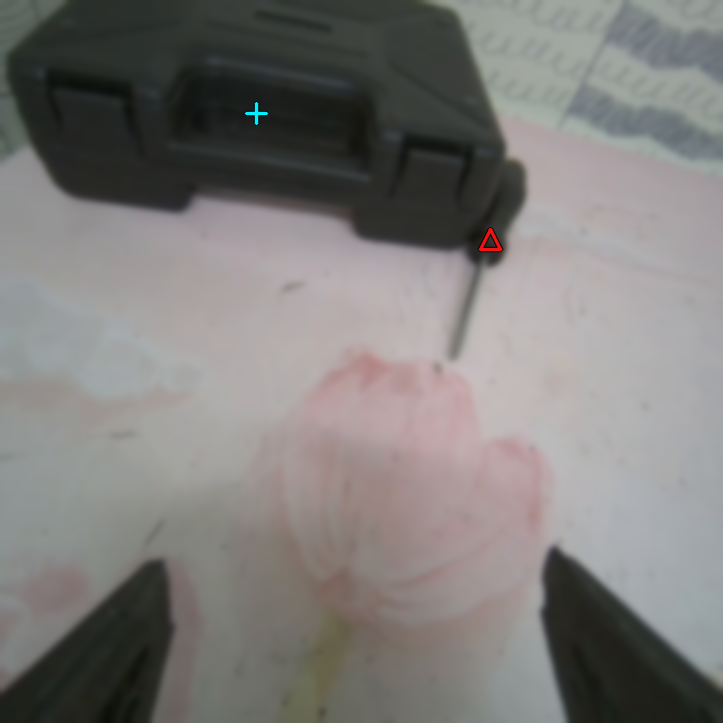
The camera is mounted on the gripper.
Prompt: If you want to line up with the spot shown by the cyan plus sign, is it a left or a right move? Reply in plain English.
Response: Left for the spot shown by the cyan plus sign.

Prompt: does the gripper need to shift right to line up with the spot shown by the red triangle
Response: Yes

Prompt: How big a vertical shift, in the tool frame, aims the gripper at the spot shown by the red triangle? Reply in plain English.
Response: 3.7 cm up.

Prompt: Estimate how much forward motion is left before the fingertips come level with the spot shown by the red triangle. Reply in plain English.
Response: The spot shown by the red triangle is 17.1 cm ahead.

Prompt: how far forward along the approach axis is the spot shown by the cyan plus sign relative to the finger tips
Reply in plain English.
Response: It's 17.3 cm.

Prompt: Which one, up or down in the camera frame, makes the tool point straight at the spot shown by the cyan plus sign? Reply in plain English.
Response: Go up.

